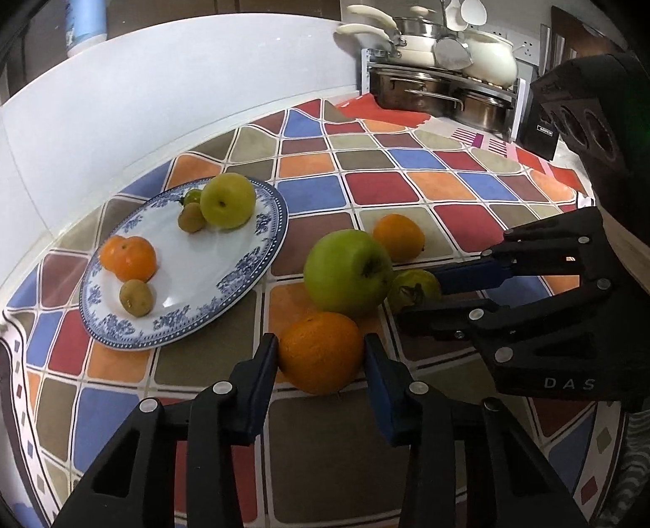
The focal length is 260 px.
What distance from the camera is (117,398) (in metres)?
0.110

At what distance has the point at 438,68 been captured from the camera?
0.428 m

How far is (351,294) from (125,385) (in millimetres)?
159

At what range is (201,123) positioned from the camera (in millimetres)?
312

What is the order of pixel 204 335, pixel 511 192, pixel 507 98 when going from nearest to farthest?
pixel 204 335
pixel 511 192
pixel 507 98

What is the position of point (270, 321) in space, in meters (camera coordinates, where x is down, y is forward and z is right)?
(0.035, 0.154, -0.034)

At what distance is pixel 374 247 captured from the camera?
133mm

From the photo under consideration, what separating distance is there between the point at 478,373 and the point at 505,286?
81 millimetres

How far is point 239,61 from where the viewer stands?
0.302 meters

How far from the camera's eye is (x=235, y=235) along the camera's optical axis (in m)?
0.209

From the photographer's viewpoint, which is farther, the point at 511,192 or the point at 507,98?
the point at 507,98

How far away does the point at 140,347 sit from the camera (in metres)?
0.125

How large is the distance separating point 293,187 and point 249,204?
75mm

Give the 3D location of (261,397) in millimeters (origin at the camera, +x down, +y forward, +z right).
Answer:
(46, 79, -22)

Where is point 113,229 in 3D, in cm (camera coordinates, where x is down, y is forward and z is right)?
(-4.3, 22.5, -24.8)

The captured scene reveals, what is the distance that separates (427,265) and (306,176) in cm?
17.7

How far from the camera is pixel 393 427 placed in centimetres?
6.5

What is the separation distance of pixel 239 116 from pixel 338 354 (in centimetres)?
40.5

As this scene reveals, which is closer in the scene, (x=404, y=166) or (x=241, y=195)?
(x=241, y=195)

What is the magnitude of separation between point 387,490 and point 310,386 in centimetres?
6.6

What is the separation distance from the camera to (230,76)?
30.5 cm

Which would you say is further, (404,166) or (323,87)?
(323,87)

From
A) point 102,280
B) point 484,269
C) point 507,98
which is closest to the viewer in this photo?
point 484,269
